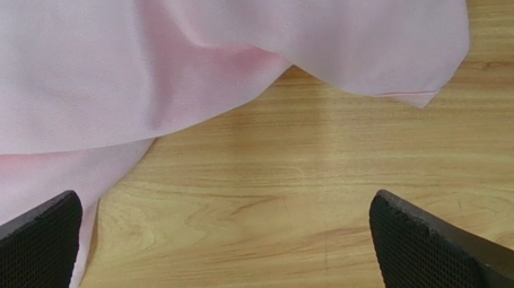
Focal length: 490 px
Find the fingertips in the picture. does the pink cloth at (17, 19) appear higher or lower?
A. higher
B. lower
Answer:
A
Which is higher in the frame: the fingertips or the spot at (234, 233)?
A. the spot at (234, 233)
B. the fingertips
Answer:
B
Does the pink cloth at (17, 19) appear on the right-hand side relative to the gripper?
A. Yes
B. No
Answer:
B
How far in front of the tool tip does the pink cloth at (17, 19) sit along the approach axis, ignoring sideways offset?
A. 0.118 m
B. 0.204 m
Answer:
A
